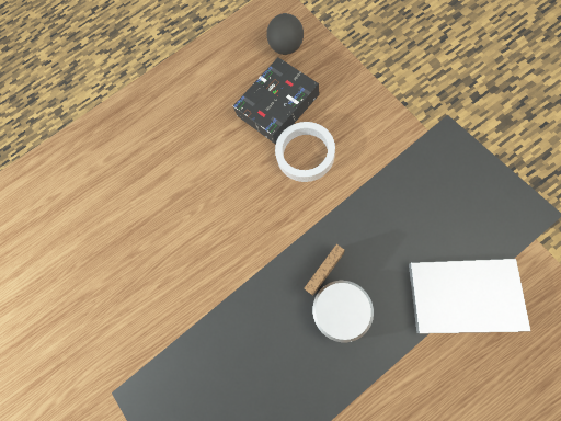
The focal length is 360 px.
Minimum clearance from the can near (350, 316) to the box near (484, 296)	6.2 centimetres
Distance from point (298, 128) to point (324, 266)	23.7 centimetres
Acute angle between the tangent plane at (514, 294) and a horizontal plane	0°
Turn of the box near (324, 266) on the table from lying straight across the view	52°
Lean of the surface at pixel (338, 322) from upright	90°
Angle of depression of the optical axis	73°
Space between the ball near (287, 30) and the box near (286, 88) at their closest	1.6 centimetres
